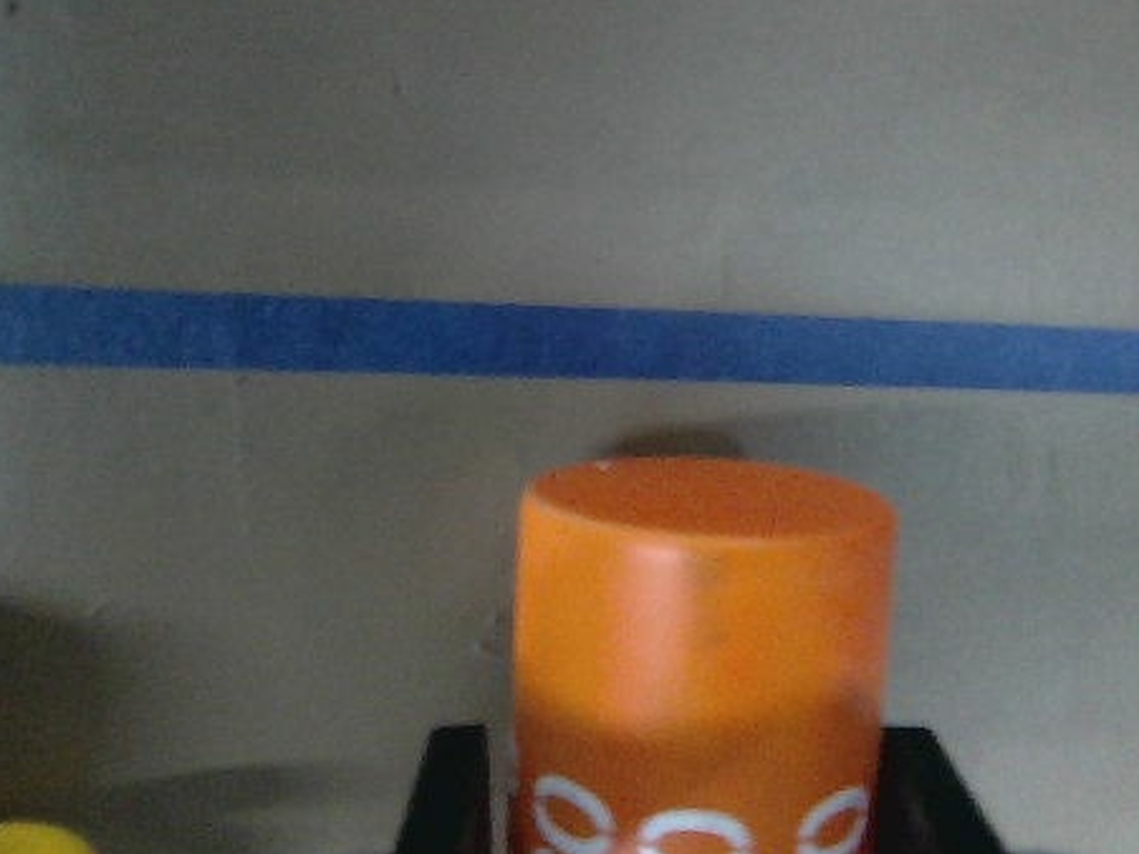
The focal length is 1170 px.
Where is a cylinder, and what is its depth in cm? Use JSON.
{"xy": [700, 673], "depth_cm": 12.5}
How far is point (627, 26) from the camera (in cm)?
16.0
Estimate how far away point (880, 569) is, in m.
0.135
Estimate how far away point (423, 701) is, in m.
0.165
